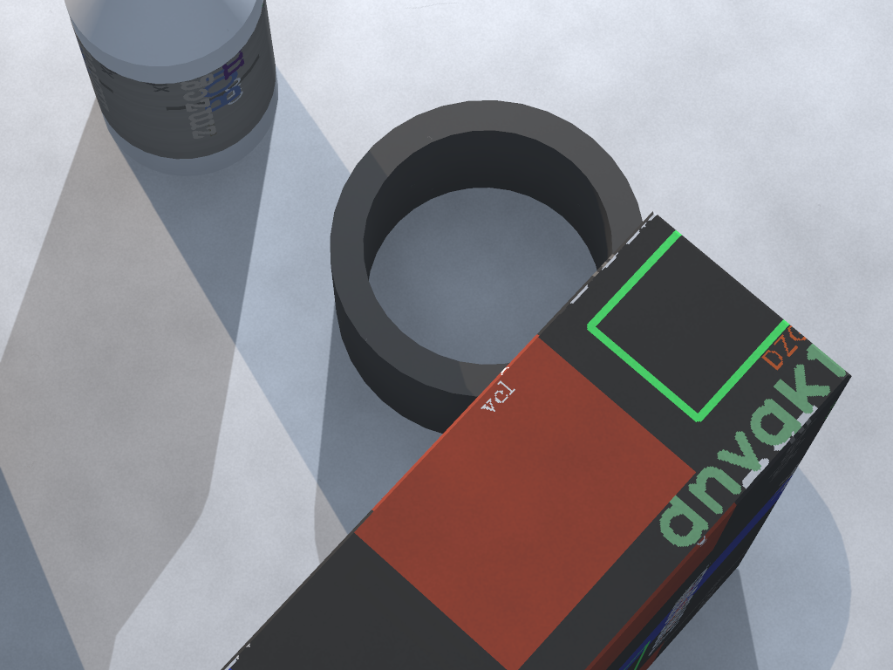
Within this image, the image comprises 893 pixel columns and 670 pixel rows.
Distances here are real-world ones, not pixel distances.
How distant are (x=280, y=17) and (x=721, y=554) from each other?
272 millimetres

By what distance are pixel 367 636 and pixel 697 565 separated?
9.2cm

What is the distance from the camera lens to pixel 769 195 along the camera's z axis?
2.500 ft

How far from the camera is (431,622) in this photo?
1.677ft

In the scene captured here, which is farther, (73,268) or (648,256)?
(73,268)

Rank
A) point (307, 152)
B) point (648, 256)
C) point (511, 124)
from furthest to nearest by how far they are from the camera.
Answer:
point (307, 152) > point (511, 124) > point (648, 256)

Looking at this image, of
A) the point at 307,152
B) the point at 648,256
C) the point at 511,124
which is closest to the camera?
the point at 648,256

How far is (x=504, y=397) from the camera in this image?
0.53 meters

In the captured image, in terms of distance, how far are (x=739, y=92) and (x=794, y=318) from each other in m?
0.08

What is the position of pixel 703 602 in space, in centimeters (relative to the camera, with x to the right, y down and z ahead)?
(7.8, 8.1, 70.4)

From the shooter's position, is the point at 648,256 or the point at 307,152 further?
the point at 307,152

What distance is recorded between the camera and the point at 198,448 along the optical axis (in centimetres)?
73.4

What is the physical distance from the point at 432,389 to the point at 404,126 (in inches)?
3.34

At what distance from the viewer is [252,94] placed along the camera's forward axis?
0.73m

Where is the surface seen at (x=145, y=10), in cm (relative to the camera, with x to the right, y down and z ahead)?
(-8.7, -9.4, 66.9)

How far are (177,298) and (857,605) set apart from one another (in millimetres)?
237

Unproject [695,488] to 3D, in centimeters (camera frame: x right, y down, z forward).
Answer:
(5.6, 3.4, 52.1)

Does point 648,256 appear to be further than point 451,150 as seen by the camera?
No

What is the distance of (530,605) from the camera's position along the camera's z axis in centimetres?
51.2

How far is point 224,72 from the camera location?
0.70 m

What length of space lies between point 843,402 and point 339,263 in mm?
170

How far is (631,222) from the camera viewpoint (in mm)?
707

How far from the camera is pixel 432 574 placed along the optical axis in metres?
0.51
